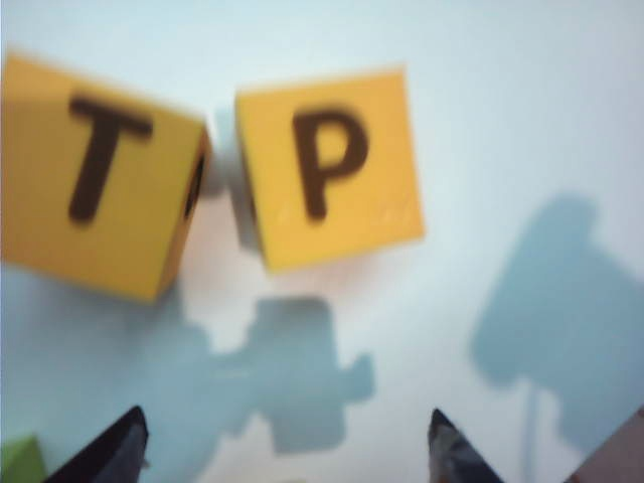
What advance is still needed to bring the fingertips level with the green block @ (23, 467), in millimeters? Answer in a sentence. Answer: The remaining forward travel before the fingers are even with the green block @ (23, 467) is 34 millimeters.
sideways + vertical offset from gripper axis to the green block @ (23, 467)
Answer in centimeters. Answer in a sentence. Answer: Aligning the claw with the green block @ (23, 467) in the end effector's frame takes 9.8 centimeters to the left and 6.5 centimeters down.
